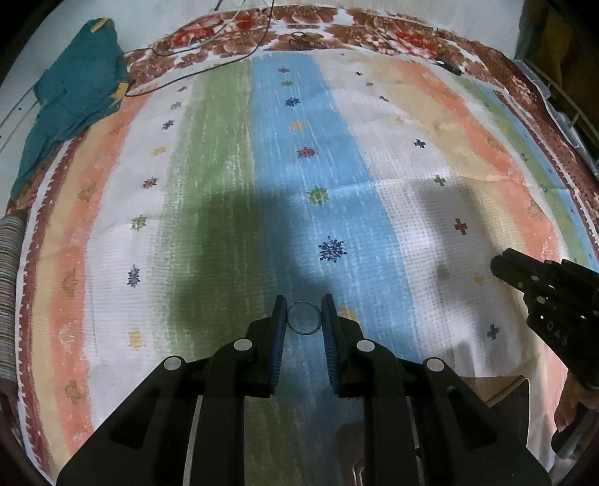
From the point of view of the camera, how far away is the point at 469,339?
0.156 meters

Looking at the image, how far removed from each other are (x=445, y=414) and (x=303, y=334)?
0.430ft

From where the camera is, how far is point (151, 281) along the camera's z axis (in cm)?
17.2

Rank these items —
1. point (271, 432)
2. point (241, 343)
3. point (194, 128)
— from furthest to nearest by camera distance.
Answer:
point (194, 128), point (271, 432), point (241, 343)

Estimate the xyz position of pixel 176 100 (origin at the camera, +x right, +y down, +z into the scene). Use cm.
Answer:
(-21.8, -25.3, 29.2)

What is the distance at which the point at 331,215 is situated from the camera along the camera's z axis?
0.669 feet

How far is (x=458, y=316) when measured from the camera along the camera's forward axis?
16.4cm

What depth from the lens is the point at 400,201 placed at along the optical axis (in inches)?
8.21

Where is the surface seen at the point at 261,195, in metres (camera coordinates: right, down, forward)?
(-0.040, -0.049, 0.213)

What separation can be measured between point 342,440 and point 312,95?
0.401 m

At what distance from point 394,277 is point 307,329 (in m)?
0.083

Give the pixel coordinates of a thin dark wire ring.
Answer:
(303, 320)

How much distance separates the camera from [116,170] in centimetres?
23.0

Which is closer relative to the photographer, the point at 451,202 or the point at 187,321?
the point at 187,321

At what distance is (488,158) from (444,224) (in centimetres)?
18.6

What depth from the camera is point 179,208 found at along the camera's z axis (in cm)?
20.5

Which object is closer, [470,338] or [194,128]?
[470,338]

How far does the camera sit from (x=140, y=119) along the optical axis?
27.7 cm
